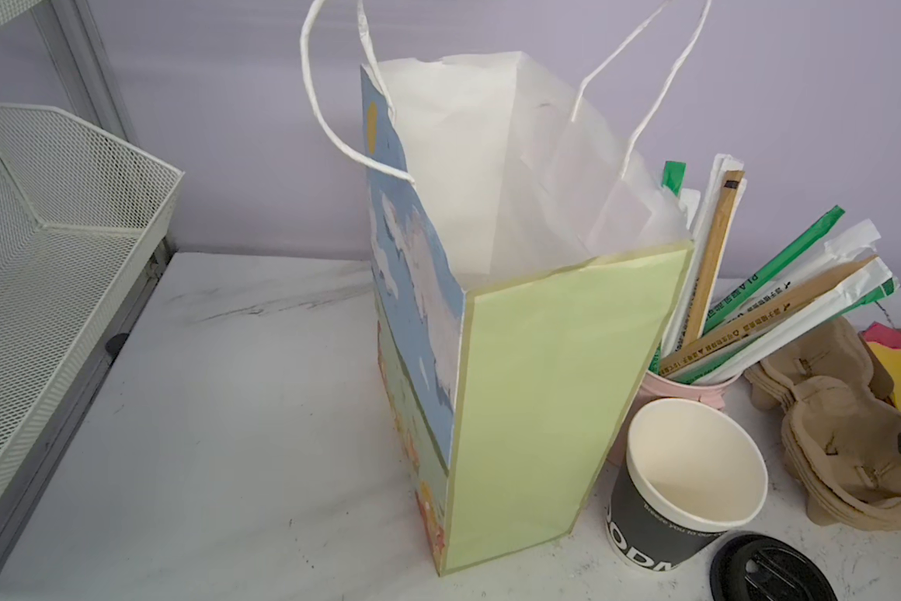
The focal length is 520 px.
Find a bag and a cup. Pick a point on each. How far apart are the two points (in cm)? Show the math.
Bag: at (527, 225), depth: about 39.2 cm
Cup: at (693, 478), depth: about 38.0 cm
Difference in the image plane: about 21.0 cm
Depth difference = 39.2 - 38.0 = 1.2 cm
Straight-line distance = sqrt(difference in the image plane^2 + depth difference^2) = sqrt(21.0^2 + 1.2^2) = 21.0 cm
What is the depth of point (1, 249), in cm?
39.6
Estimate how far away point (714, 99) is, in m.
0.521
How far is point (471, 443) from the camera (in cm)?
27.3
